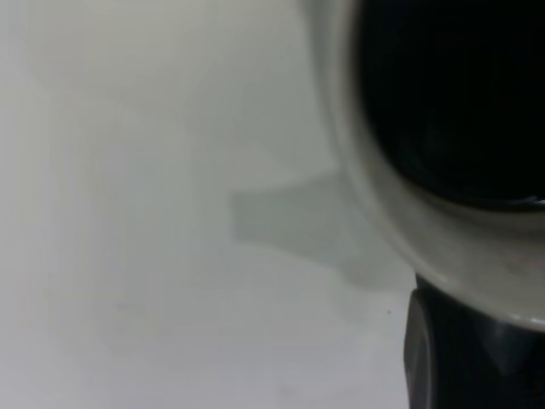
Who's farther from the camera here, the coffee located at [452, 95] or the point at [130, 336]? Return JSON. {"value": "point at [130, 336]"}
